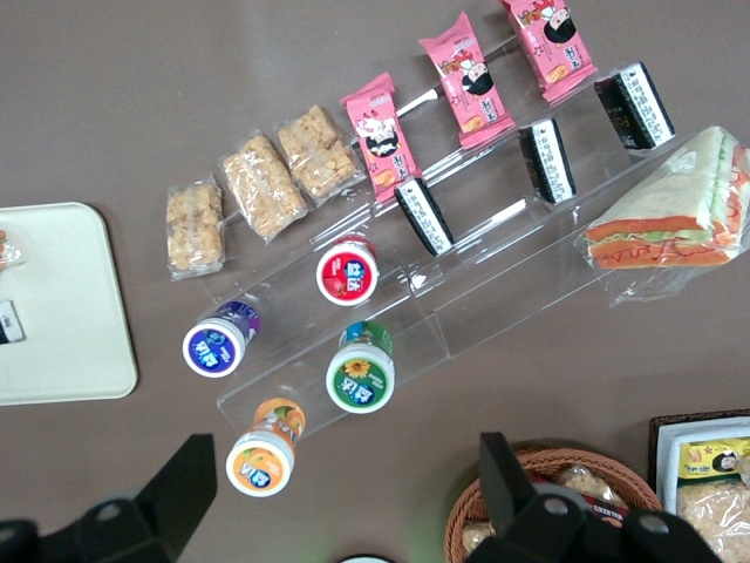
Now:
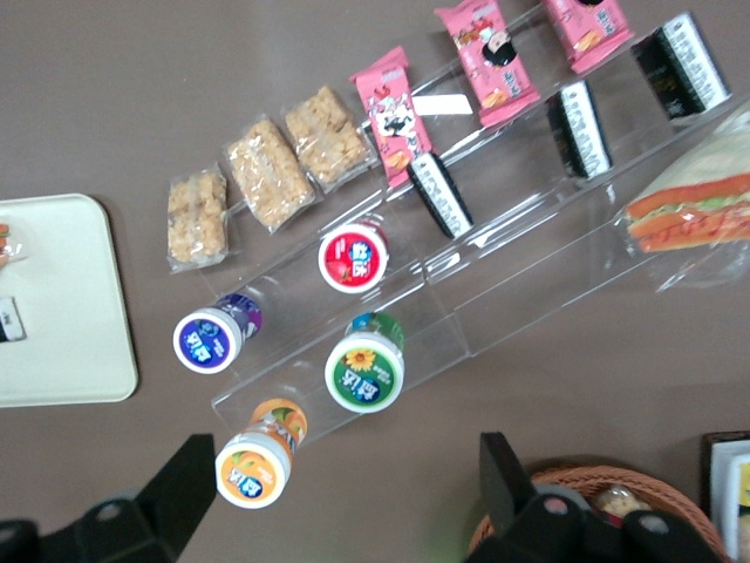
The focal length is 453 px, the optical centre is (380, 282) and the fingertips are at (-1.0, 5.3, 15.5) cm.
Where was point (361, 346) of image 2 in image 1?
[358, 357]
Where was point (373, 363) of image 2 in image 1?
[368, 371]
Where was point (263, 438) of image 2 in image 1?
[269, 435]
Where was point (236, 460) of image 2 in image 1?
[246, 456]
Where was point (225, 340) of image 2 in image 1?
[231, 348]
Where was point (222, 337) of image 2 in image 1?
[228, 345]
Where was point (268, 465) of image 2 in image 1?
[276, 459]
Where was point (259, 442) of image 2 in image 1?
[267, 440]
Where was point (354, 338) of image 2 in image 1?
[351, 349]
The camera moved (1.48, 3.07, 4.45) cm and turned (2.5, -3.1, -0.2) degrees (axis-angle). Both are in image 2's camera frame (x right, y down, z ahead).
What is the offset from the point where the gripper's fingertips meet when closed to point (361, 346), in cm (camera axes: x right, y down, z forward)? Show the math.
In image 1: (358, 357)
Lens distortion: small
Corrected for the turn = (358, 357) rotated by (-2.5, 3.1, 0.2) degrees = (382, 377)
Shift in y = 377 − 346 = 31 px
Pixels from centre = 377 − 282 = 95 px
Depth = (focal length × move down − pixels from centre × move ahead) / shift = (453 × 3.07 − 95 × 4.45) / 31 = (1390.71 − 422.75) / 31 = 967.96 / 31 = 31.2 cm
Right of the camera = (x − centre x) × depth / focal length = (361 − 380) × 31.2 / 453 = -1.3 cm
Down from the camera = (y − centre y) × depth / focal length = (346 − 282) × 31.2 / 453 = 4.4 cm
Offset = (right, down, depth) − fingertips = (-1.3, 4.4, 31.2) − (-1.0, 5.3, 15.5) = (-0.3, -0.9, 15.7) cm
Would closing now pinch that exact spot? no
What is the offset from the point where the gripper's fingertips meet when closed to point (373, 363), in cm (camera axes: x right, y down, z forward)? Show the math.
In image 1: (368, 371)
Lens distortion: small
Corrected for the turn = (368, 371) rotated by (-2.5, 3.1, 0.2) degrees = (392, 392)
Shift in y = 392 − 363 = 29 px
Pixels from centre = 392 − 282 = 110 px
Depth = (focal length × move down − pixels from centre × move ahead) / shift = (453 × 3.07 − 110 × 4.45) / 29 = (1390.71 − 489.5) / 29 = 901.21 / 29 = 31.1 cm
Right of the camera = (x − centre x) × depth / focal length = (373 − 380) × 31.1 / 453 = -0.5 cm
Down from the camera = (y − centre y) × depth / focal length = (363 − 282) × 31.1 / 453 = 5.6 cm
Offset = (right, down, depth) − fingertips = (-0.5, 5.6, 31.1) − (-1.0, 5.3, 15.5) = (0.5, 0.3, 15.6) cm
Would closing now pinch that exact spot? no
